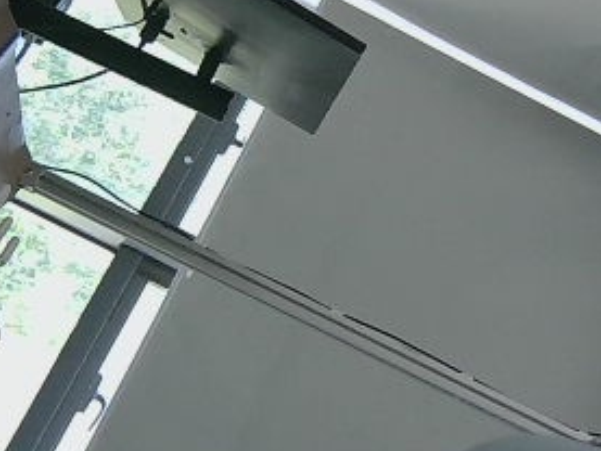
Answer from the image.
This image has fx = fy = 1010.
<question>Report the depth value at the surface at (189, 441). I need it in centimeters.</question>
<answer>About 256.1 centimeters.</answer>
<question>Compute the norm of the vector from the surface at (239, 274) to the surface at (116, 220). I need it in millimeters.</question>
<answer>My estimate is 187 millimeters.</answer>
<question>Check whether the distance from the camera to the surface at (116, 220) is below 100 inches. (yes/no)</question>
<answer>Yes.</answer>
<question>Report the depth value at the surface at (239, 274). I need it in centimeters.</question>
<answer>The camera is 141.6 centimeters from the surface at (239, 274).</answer>
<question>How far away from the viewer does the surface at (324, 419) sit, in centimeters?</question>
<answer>Estimated at 262.6 centimeters.</answer>
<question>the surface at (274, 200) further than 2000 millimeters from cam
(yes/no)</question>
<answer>Yes.</answer>
